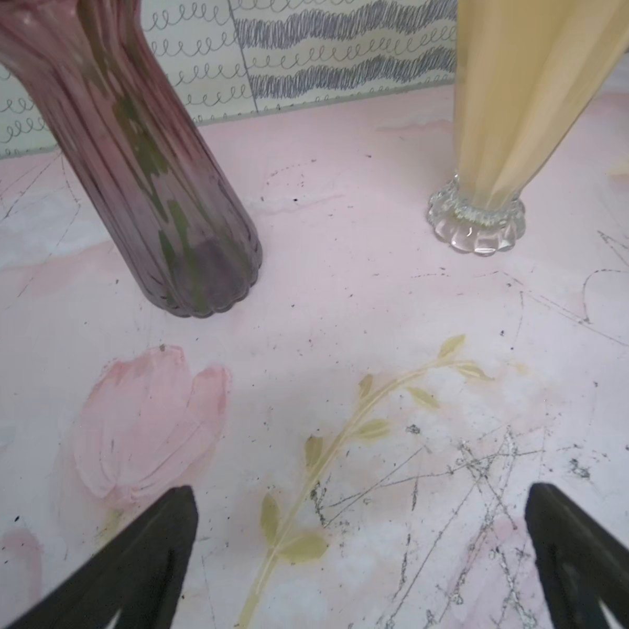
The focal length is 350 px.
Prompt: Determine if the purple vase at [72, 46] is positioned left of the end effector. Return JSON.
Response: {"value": true}

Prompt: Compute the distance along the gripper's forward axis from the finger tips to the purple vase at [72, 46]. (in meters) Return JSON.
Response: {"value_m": 0.112}

